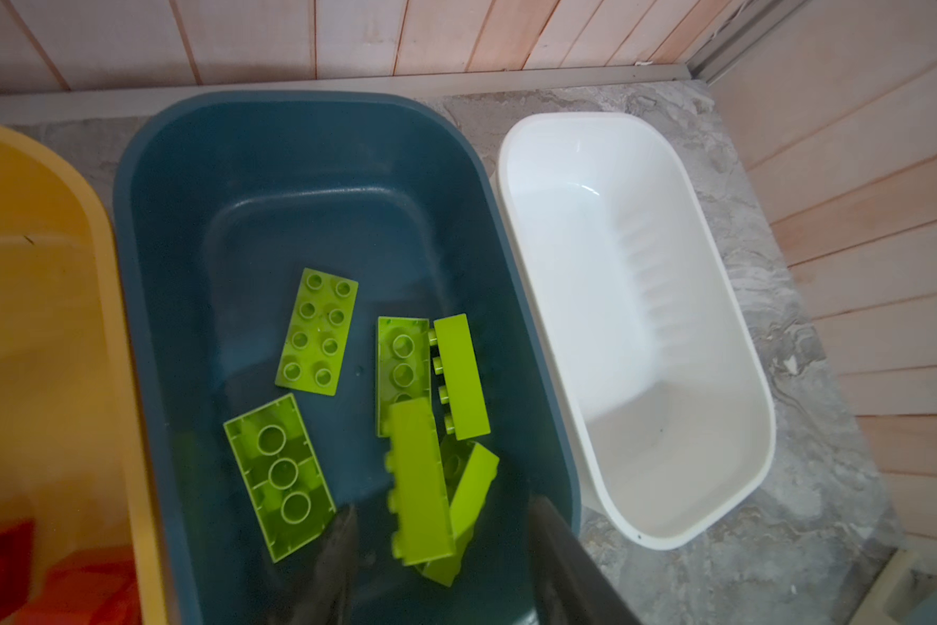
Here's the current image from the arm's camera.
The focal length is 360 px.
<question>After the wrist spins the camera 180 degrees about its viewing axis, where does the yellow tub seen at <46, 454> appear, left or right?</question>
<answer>Right.</answer>
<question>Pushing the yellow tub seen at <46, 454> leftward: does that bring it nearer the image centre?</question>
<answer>No.</answer>
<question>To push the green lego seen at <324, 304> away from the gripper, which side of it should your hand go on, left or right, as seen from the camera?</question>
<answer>Right.</answer>
